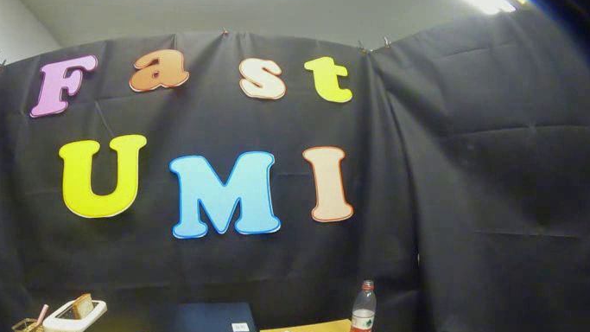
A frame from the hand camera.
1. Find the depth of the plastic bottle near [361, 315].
Roughly 607 mm from the viewpoint.
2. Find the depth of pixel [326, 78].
Roughly 1212 mm from the viewpoint.
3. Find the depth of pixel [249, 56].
Roughly 1130 mm from the viewpoint.
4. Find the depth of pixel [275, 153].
Roughly 1017 mm from the viewpoint.
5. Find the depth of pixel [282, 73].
Roughly 1149 mm from the viewpoint.
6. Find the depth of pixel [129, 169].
Roughly 820 mm from the viewpoint.
